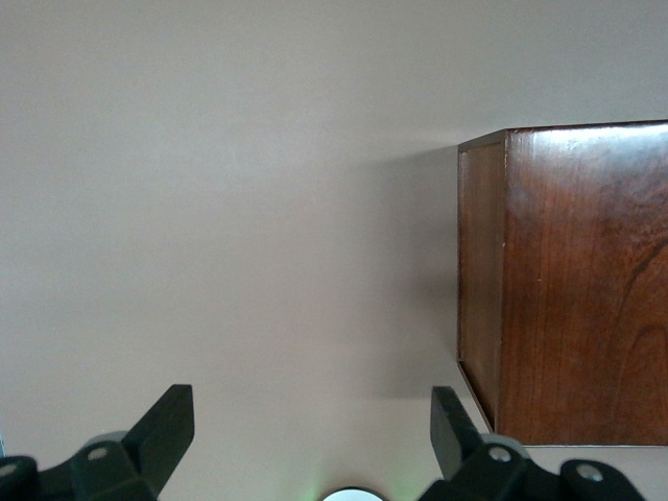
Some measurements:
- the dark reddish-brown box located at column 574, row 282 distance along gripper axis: 24.6 centimeters.
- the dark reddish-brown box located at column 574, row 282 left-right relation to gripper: Right.
